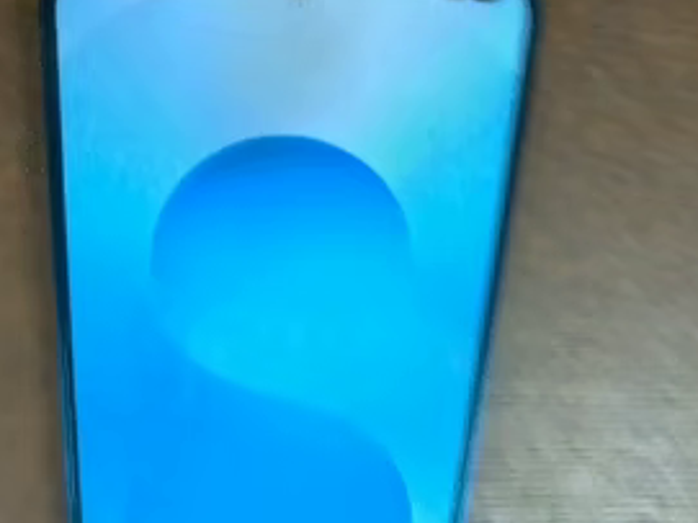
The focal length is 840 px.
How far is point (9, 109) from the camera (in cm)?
13.8
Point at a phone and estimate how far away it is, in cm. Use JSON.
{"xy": [289, 83], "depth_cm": 12.9}
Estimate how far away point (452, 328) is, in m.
0.15
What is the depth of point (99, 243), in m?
0.14
